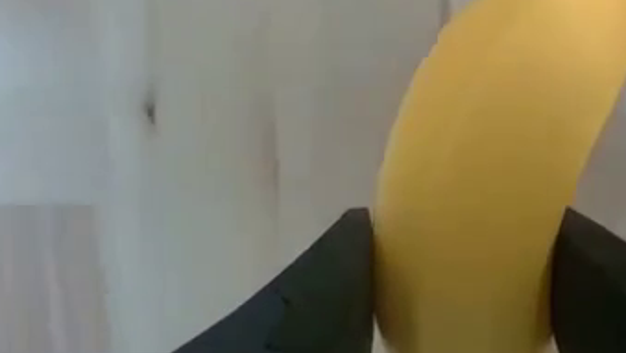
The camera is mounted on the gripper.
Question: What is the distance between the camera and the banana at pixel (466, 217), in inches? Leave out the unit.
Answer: 3.5

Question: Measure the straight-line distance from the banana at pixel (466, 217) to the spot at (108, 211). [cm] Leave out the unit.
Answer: 11.3

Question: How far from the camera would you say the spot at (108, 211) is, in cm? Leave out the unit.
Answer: 17.0

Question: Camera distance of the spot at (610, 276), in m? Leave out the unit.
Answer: 0.073

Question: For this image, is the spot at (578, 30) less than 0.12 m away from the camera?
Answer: Yes.

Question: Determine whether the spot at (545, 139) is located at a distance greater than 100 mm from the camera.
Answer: No.

